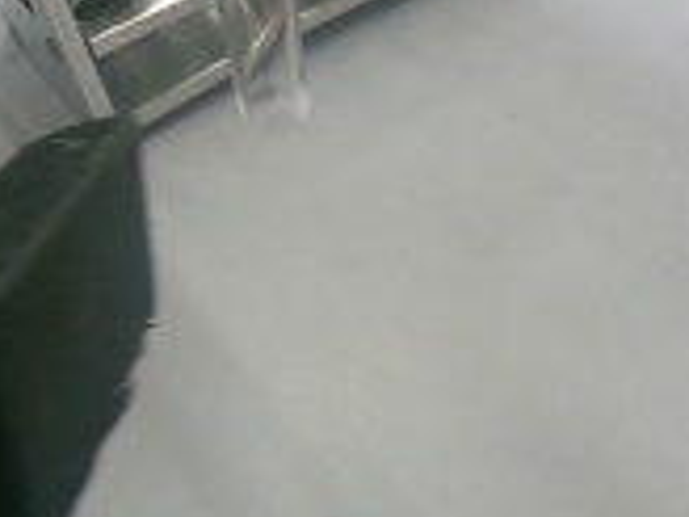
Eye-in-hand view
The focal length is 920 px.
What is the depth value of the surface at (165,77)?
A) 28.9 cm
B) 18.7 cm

A) 28.9 cm

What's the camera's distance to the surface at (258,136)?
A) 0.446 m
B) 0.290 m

B) 0.290 m

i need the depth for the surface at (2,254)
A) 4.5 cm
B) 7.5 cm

B) 7.5 cm

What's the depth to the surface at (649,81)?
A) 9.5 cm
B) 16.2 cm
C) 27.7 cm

C) 27.7 cm

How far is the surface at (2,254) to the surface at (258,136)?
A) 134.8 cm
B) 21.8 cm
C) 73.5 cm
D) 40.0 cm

B) 21.8 cm

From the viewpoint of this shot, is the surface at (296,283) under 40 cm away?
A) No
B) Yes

B) Yes

